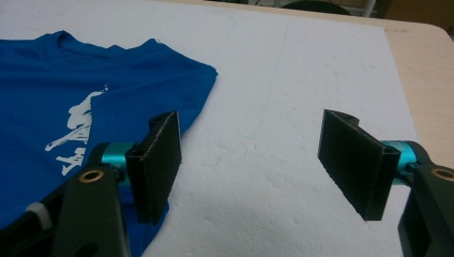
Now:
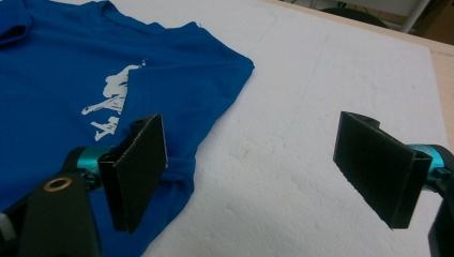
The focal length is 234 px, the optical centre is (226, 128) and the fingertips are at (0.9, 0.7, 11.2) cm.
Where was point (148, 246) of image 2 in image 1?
out of view
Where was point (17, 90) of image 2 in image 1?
out of view
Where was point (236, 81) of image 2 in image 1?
[200, 90]
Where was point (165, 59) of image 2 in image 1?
[127, 80]
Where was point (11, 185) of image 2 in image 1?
out of view
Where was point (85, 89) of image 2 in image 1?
[47, 125]
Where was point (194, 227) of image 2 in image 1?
[173, 245]
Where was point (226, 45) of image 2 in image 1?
[187, 56]
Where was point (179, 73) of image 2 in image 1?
[143, 92]
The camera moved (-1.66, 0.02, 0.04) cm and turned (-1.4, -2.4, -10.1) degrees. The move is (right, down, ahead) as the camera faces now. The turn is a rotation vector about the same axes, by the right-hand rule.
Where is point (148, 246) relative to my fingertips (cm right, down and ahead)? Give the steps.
In image 1: out of view, so can't triangulate
Depth: about 12.5 cm
Right of the camera = (x - centre x) * depth / focal length = (148 - 226) * 12.5 / 234 = -4.2 cm
Down from the camera = (y - centre y) * depth / focal length = (246 - 128) * 12.5 / 234 = 6.3 cm
From the fingertips = (right, down, depth) - fingertips = (-4.2, 6.3, 12.5) - (0.9, 0.7, 11.2) = (-5.1, 5.6, 1.3) cm
Would closing now pinch that exact spot? no
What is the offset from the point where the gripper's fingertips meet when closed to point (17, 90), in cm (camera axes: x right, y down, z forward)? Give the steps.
In image 1: out of view, so can't triangulate
Depth: about 19.0 cm
Right of the camera: about -17.2 cm
Down from the camera: about -3.1 cm
From the fingertips = (right, down, depth) - fingertips = (-17.2, -3.1, 19.0) - (0.9, 0.7, 11.2) = (-18.1, -3.8, 7.8) cm
Would closing now pinch that exact spot? no
